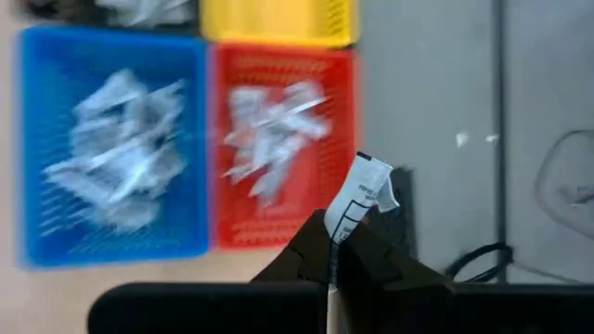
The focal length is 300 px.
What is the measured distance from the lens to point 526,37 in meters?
1.356

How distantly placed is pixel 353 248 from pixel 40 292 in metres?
0.279

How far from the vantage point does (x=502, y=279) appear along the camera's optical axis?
1.278 m

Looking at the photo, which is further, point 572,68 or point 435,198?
point 572,68

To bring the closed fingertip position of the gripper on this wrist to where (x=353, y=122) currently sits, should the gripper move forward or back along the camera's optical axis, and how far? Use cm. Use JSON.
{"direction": "forward", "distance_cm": 13.6}

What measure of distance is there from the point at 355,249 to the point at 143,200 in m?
0.192

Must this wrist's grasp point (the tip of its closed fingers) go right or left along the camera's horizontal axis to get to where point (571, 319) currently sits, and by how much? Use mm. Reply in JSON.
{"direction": "right", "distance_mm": 21}

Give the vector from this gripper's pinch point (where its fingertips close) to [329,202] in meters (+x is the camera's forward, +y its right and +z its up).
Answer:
(0.177, 0.019, -0.014)

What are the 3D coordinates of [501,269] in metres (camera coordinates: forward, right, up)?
(1.275, 0.874, -0.433)

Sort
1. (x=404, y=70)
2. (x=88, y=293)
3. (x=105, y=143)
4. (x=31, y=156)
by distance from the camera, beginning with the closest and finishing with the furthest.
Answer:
(x=31, y=156) < (x=105, y=143) < (x=88, y=293) < (x=404, y=70)

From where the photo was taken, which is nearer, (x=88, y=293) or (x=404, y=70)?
(x=88, y=293)

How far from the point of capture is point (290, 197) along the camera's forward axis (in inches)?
11.09

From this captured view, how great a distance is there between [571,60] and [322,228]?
192.2cm

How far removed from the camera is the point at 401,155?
1.171 meters

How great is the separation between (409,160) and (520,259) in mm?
718

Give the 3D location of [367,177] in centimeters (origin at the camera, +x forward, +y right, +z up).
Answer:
(8.5, 1.9, -0.3)

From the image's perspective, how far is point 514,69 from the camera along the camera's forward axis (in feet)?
4.361

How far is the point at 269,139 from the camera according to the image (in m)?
0.266

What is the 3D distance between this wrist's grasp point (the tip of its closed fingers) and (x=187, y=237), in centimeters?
15.7

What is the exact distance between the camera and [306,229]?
0.084 m

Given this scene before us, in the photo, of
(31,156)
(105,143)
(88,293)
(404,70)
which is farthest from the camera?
(404,70)

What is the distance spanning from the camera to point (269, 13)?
27.9 cm

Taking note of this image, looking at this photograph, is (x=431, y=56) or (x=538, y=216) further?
(x=538, y=216)

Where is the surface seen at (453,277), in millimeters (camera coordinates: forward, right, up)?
(1223, 638, -449)

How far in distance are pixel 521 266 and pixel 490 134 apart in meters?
0.613

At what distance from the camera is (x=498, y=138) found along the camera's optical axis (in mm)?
1295

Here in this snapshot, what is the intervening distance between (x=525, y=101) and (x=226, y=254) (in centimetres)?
156.7
